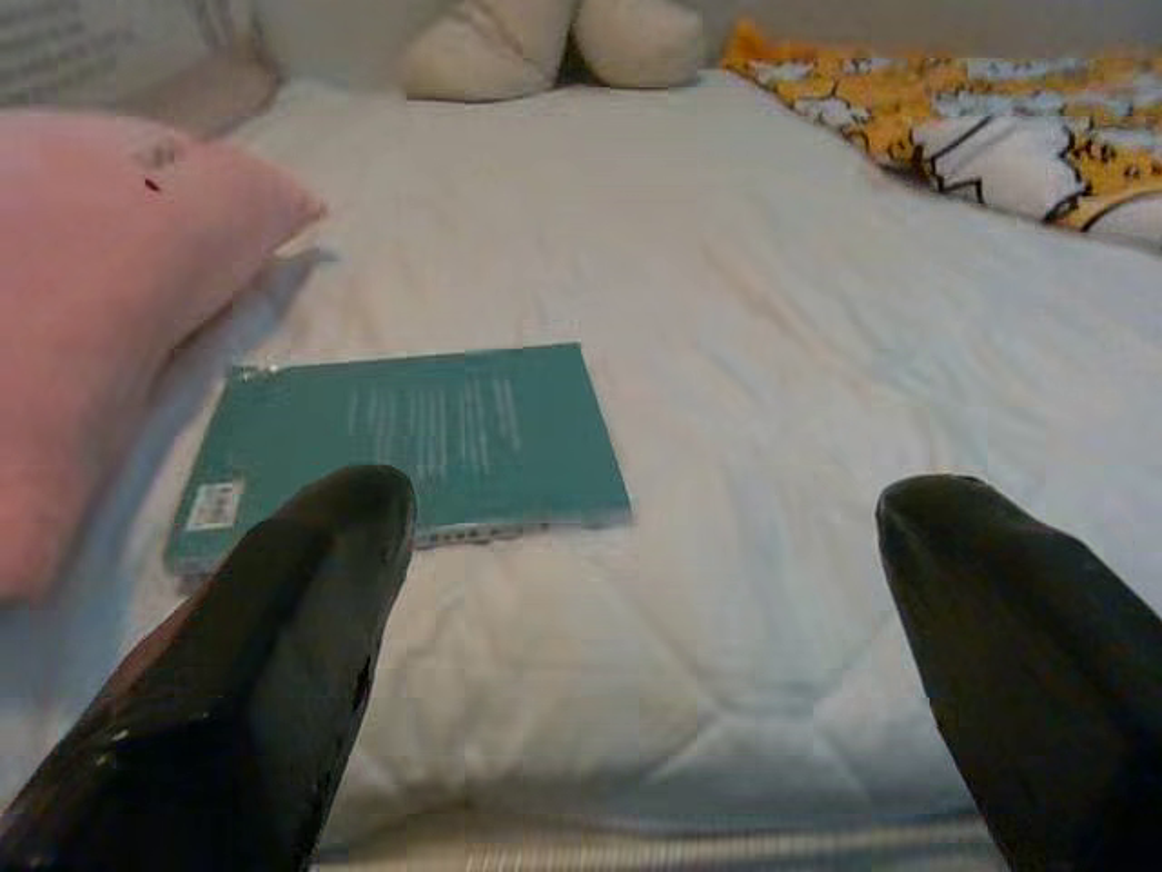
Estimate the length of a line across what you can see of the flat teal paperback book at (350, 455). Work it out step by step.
Actual size ≈ 22.7 cm
Endpoints: (189, 477), (605, 422)
Apparent size = √((605 − 189)² + (477 − 422)²) = 420 px
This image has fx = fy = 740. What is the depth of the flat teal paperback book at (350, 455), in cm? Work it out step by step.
Distance from the camera = focal length × actual size ÷ apparent size = 740 × 22.7 ÷ 420 = 40.0 cm
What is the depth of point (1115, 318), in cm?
53.4
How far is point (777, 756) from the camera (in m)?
0.311
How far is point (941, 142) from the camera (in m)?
0.713
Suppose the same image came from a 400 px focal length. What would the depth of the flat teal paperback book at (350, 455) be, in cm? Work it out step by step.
Distance from the camera = focal length × actual size ÷ apparent size = 400 × 22.7 ÷ 420 = 21.6 cm
